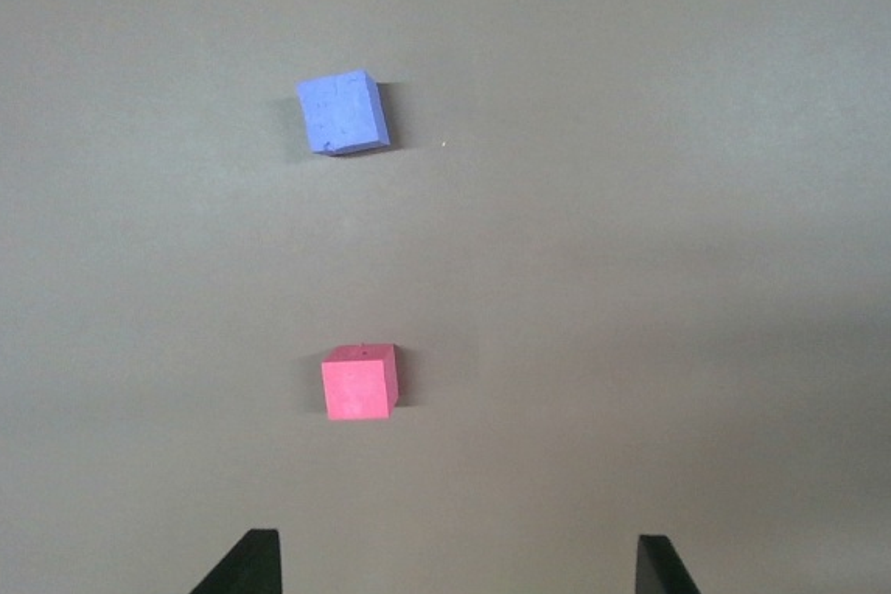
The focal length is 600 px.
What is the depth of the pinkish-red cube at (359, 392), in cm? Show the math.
Physical span ≈ 7.6 cm
Opposite edges: (358, 345), (361, 419)
Span in the image = √((361 - 358)² + (419 - 345)²) = 74 px
Depth = focal length · physical span / span in the image = 600 · 7.6 / 74 = 61.6 cm
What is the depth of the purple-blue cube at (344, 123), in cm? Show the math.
Physical span ≈ 6.5 cm
Opposite edges: (334, 74), (351, 152)
Span in the image = √((351 - 334)² + (152 - 74)²) = 80 px
Depth = focal length · physical span / span in the image = 600 · 6.5 / 80 = 48.8 cm
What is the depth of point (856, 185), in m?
0.594
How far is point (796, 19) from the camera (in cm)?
55.7
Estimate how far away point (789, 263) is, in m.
0.612
